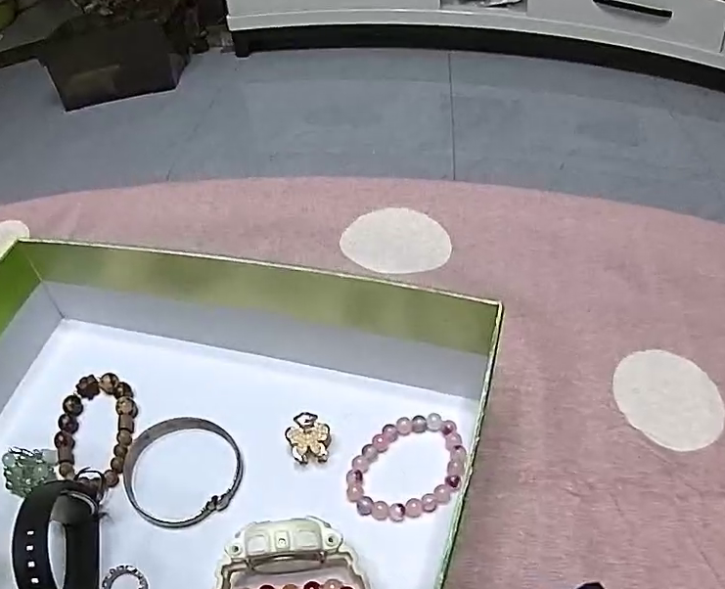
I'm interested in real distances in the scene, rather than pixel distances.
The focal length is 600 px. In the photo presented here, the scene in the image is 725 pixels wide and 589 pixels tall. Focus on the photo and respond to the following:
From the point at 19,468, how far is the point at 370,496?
18.7 centimetres

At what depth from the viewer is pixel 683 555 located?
0.24 m

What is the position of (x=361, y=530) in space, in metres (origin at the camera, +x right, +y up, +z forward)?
(0.000, -0.106, 0.258)

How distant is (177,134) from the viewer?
4.662ft

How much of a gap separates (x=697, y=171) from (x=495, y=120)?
50.2cm

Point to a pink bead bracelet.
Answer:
[406, 467]

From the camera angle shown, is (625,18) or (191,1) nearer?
(625,18)

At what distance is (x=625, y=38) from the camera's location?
1.52 m

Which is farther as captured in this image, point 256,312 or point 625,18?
point 625,18

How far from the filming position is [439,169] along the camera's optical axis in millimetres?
1249

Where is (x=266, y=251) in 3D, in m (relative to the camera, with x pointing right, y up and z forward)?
(-0.063, 0.029, 0.399)

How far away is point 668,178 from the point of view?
1.25m

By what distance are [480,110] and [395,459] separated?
4.245 ft

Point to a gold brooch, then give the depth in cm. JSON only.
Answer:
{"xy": [311, 437], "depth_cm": 28.0}

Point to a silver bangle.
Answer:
(184, 472)

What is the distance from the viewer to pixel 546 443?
0.947 ft

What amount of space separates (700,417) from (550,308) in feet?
0.36

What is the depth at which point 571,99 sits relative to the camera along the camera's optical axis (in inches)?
58.33

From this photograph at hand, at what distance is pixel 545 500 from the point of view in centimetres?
26.7

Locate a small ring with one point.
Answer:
(122,586)

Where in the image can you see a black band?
(52, 545)

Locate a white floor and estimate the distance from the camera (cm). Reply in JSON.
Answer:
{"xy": [405, 572], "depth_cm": 24.3}

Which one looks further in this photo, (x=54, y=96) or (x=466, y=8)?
(x=54, y=96)
